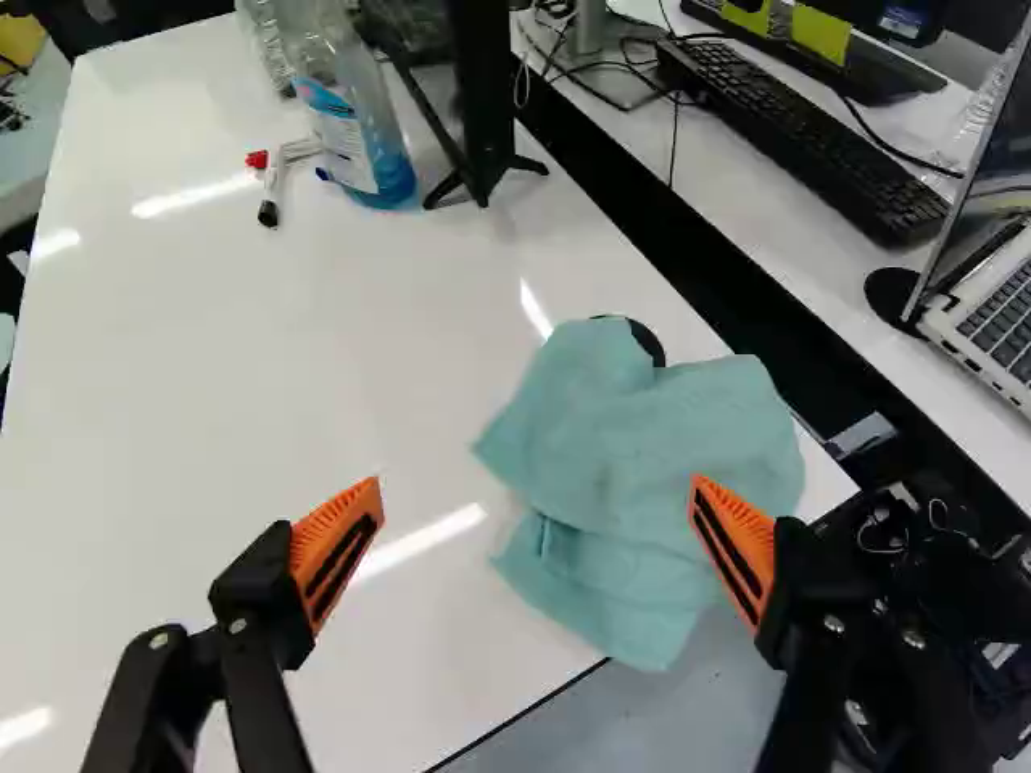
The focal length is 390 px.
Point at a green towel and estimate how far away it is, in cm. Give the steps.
Pixel: (603, 435)
Opposite edges: (543, 609), (714, 361)
Span in pixels = √((714 - 543)² + (609 - 361)²) = 301 px
Real span ≈ 20.6 cm
Distance from the camera = focal length · real span / span in pixels = 390 · 20.6 / 301 = 26.7 cm
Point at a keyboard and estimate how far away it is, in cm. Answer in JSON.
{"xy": [857, 177], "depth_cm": 40.9}
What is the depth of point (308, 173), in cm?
46.7
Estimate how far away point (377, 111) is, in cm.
35.7
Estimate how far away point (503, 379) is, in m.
0.327
